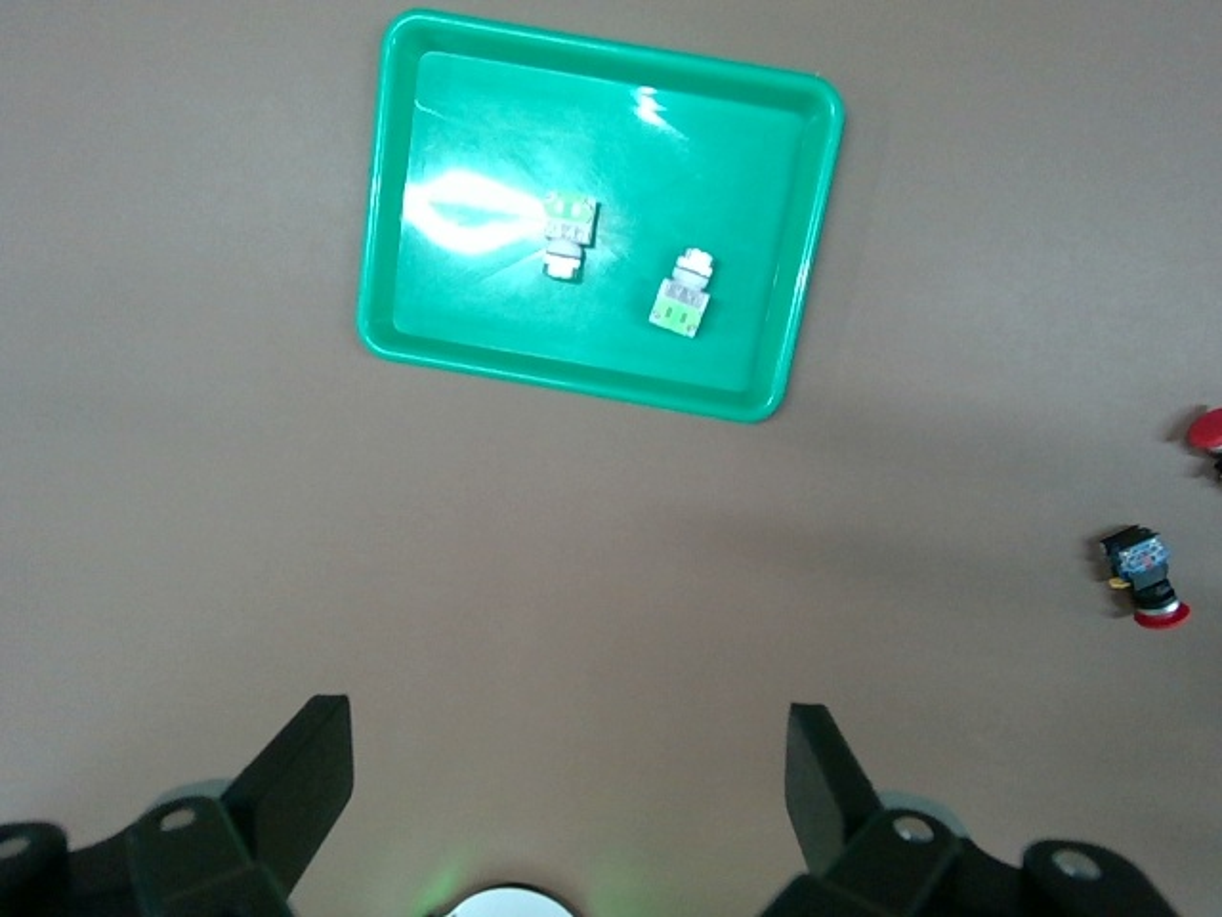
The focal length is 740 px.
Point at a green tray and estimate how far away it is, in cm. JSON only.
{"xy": [707, 153], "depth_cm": 55.6}
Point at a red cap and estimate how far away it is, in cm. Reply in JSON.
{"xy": [1156, 621], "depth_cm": 59.6}
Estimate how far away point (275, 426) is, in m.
0.62
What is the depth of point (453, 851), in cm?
70.8
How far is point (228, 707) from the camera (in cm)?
68.3
